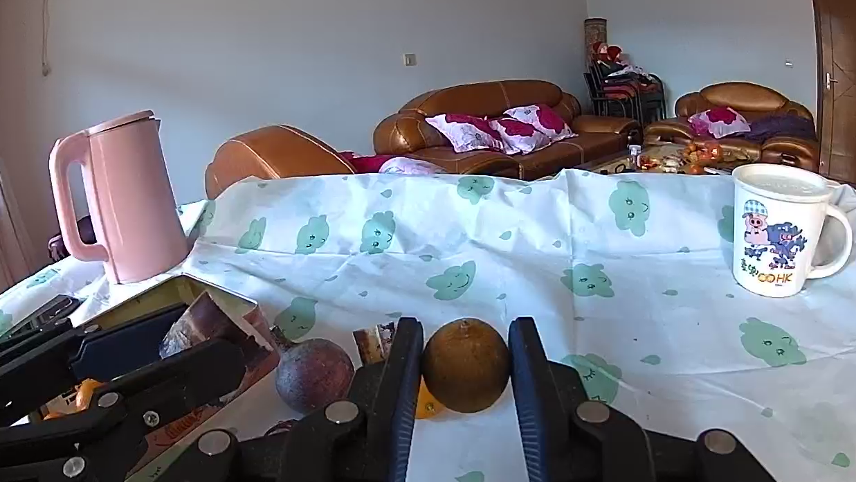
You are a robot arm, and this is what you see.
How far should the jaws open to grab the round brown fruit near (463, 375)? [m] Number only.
0.025

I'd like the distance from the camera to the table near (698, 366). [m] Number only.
0.233

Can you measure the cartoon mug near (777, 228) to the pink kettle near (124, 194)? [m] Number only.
0.702

